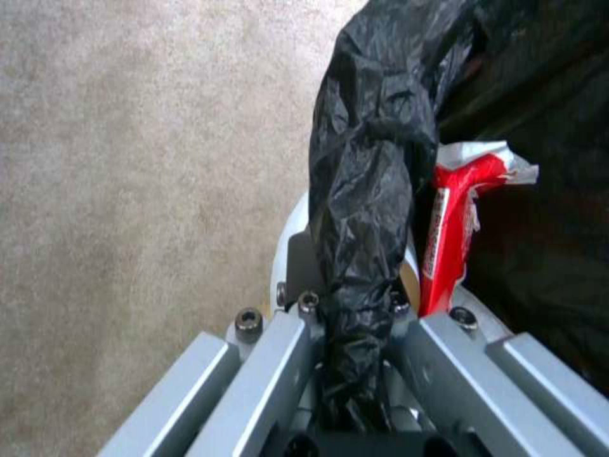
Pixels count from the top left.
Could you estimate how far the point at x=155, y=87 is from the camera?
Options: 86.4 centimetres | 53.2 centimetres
53.2 centimetres
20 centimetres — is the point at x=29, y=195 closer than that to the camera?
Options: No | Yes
No
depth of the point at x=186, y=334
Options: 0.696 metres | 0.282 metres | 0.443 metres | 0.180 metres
0.443 metres
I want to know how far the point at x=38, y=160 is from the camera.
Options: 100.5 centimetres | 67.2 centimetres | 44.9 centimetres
44.9 centimetres
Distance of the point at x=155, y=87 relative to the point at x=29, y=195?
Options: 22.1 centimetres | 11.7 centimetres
22.1 centimetres
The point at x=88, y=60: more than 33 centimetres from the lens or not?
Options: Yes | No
Yes
